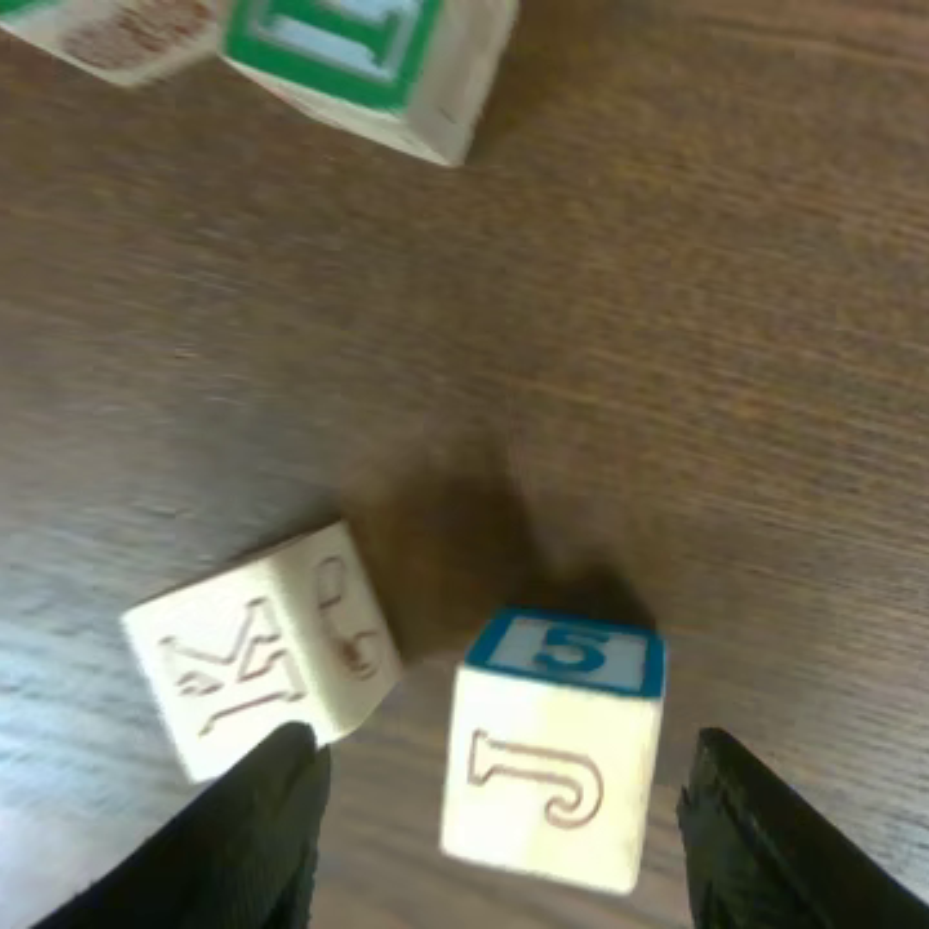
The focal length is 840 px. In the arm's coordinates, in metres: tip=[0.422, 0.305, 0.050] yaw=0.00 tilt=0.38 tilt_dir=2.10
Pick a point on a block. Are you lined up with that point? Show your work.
Block: at (561, 682)
Where the gripper would land: (532, 688)
Gap right in the image ≈ 0.004 m
Gap up in the image ≈ 0.001 m
Image right, in the arm's axes = (cos(yaw), sin(yaw)) = (cos(0.00), sin(0.00)) = (1.000, 0.000)
Image up, in the arm's axes = (-sin(yaw), cos(yaw)) = (0.000, 1.000)
Move = gap right × image right + gap up × image up = 0.004 × (1.000, 0.000) + 0.001 × (0.000, 1.000) = (0.004, 0.001) m
Target = tip + move = (0.422, 0.305) + (0.004, 0.001) = (0.426, 0.306) m
Distance to move = √(0.004² + 0.001²) = 0.004 m
Lined up (within 0.02 m)? 0.004 < 0.02, so yes
